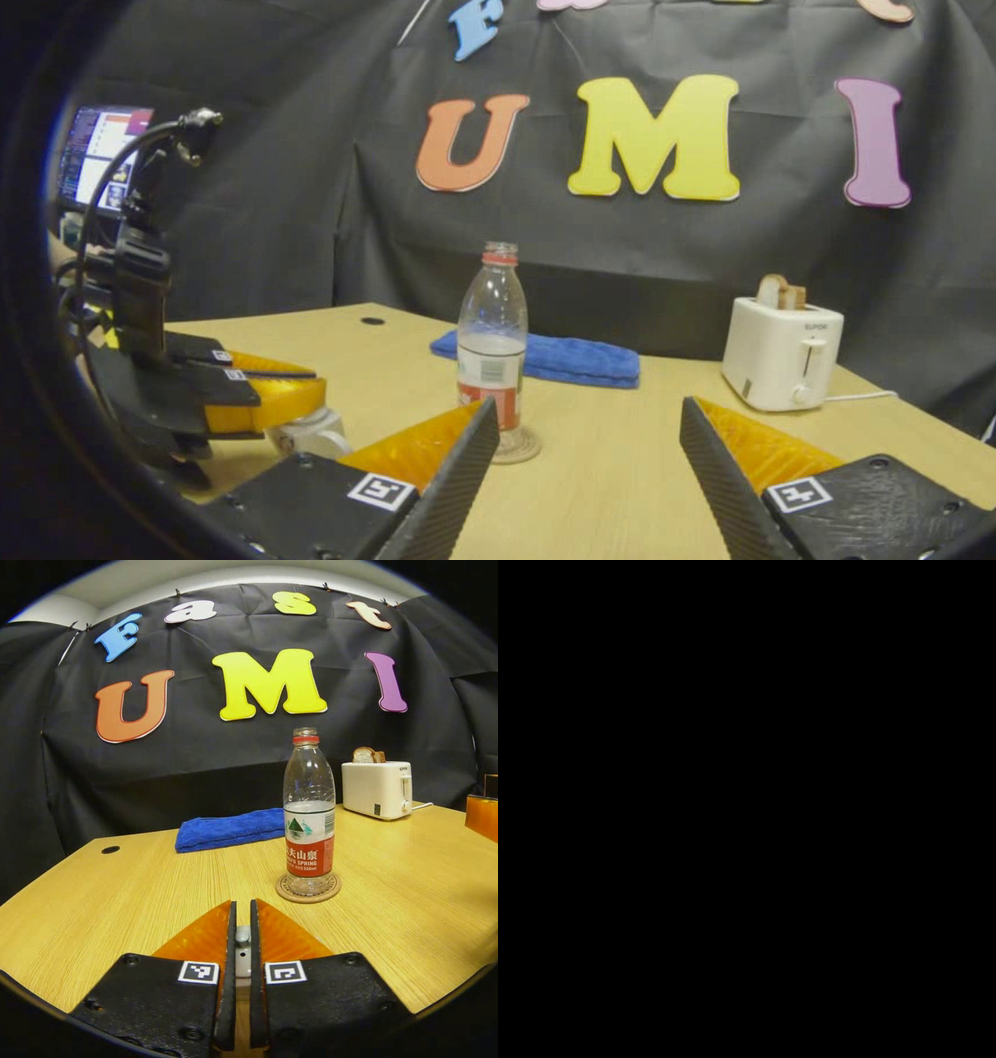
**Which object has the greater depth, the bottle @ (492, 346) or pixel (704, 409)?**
the bottle @ (492, 346)

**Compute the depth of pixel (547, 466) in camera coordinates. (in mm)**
310 mm

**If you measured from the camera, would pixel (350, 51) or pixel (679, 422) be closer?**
pixel (679, 422)

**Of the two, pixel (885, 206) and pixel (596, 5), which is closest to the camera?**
pixel (885, 206)

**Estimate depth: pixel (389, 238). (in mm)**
995 mm

